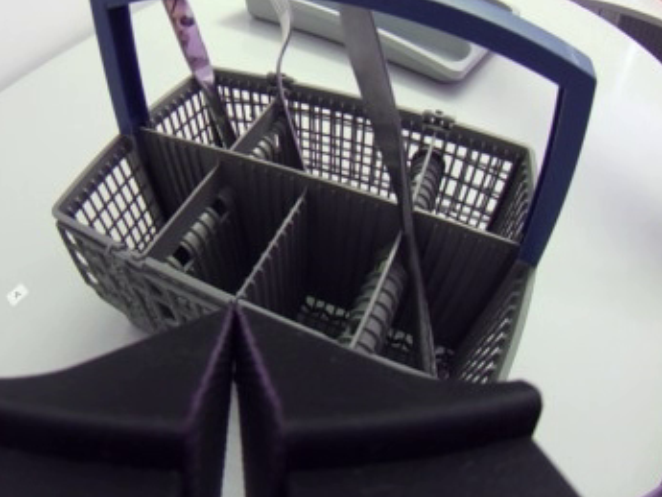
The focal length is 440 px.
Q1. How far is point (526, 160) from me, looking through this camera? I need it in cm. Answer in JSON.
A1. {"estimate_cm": 22.1}

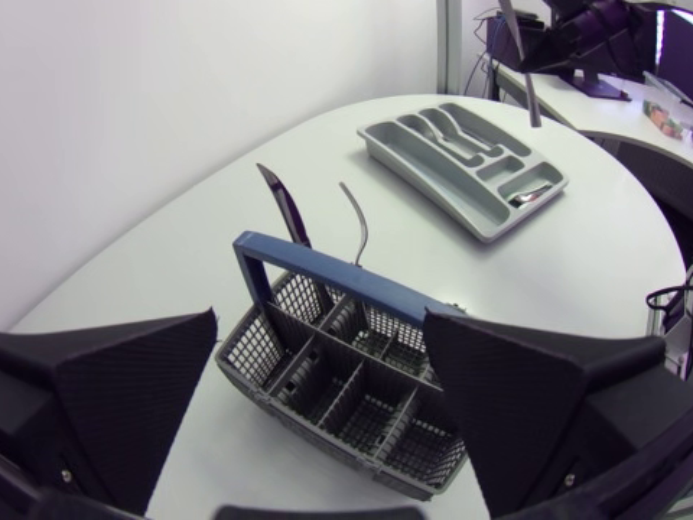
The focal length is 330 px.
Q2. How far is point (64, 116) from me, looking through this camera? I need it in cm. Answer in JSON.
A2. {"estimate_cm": 37.6}

